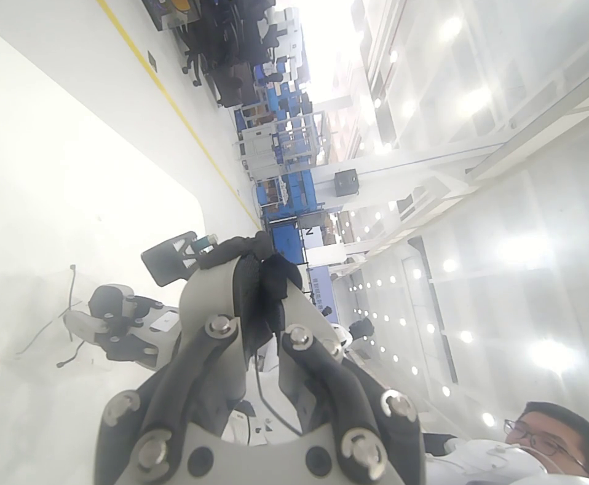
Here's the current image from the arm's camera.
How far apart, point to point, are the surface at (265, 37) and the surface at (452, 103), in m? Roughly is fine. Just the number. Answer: 3.2
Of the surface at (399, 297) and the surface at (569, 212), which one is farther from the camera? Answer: surface at (399, 297)
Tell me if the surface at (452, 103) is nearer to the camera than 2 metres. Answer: No.
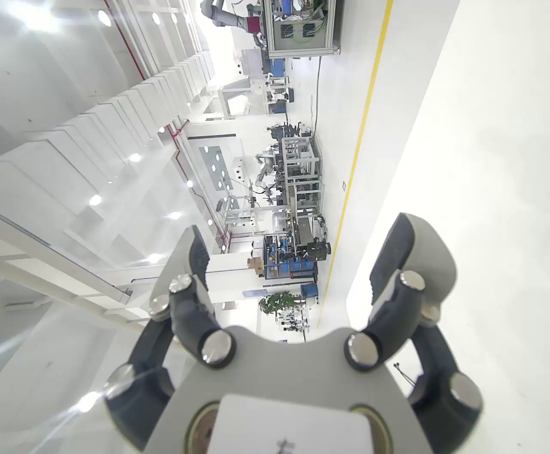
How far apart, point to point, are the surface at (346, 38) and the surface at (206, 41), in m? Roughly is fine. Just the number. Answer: 6.4
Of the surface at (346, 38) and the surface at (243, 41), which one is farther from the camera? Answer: surface at (243, 41)
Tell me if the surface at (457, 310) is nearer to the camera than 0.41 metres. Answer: Yes.
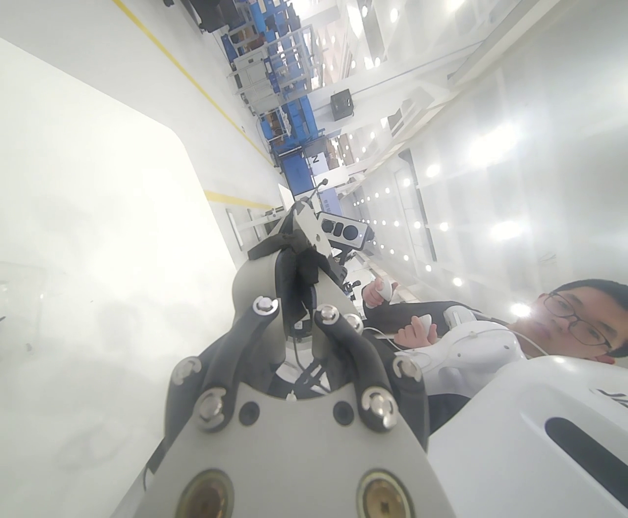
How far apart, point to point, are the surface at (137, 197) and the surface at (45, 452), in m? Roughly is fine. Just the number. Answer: 0.4
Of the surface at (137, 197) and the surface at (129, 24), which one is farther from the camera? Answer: surface at (129, 24)
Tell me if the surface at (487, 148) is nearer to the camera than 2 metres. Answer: No.
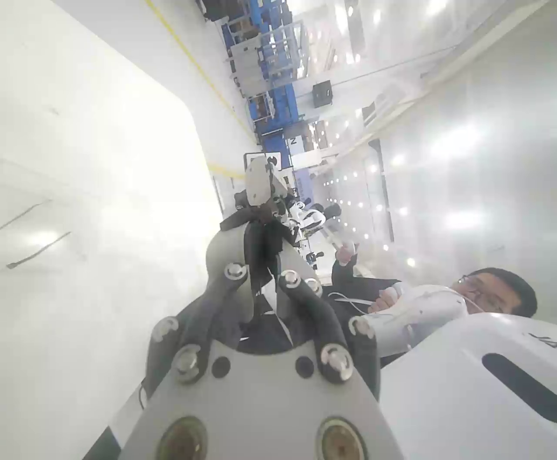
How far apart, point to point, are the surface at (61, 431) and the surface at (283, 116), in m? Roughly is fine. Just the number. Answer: 5.9
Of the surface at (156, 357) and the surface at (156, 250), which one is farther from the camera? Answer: surface at (156, 250)
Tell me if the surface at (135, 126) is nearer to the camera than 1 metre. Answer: Yes.
